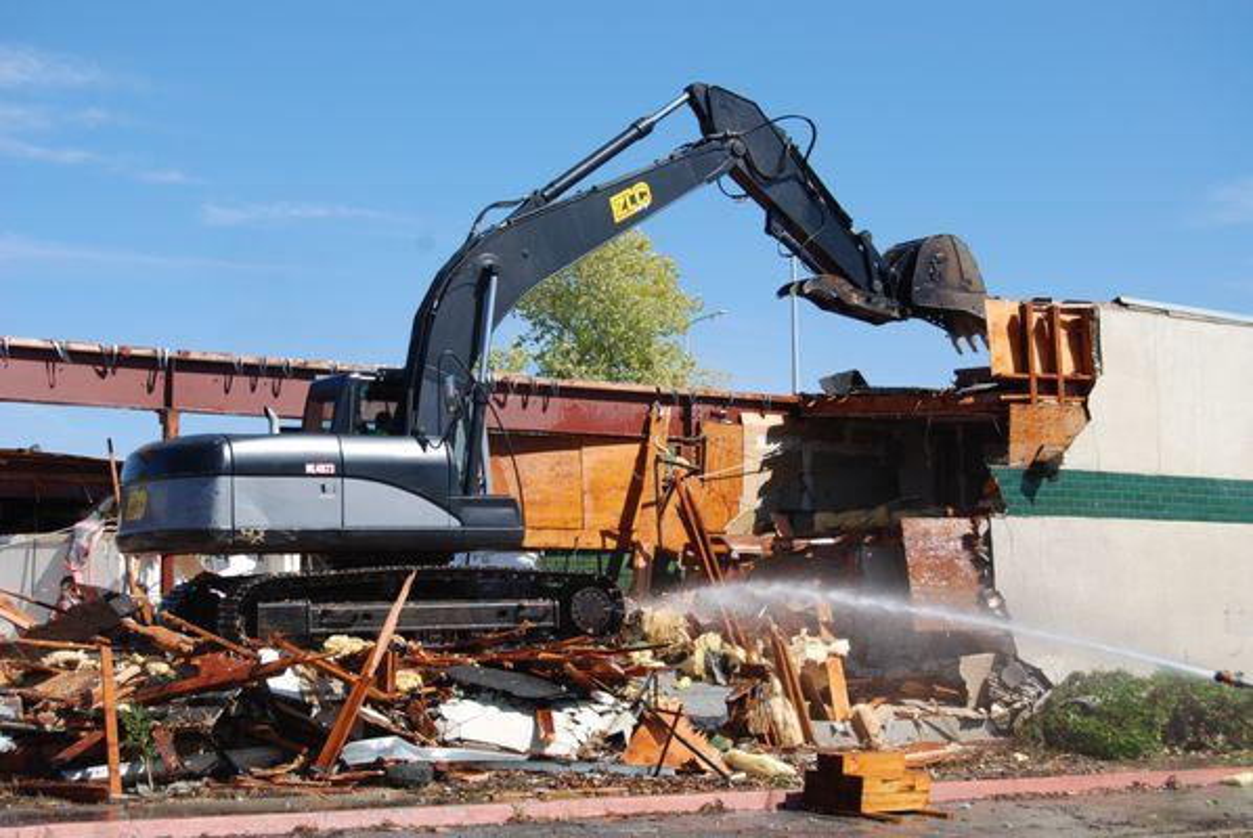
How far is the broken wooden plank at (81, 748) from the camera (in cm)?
1057.8
